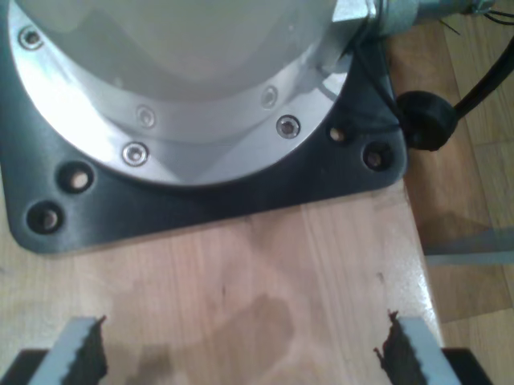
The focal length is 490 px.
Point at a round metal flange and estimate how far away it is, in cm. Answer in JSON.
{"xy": [185, 160], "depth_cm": 15.0}
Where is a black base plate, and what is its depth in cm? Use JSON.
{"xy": [120, 208], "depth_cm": 17.3}
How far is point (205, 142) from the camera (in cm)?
13.2
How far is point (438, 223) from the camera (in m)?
1.081
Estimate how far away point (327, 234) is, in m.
0.189
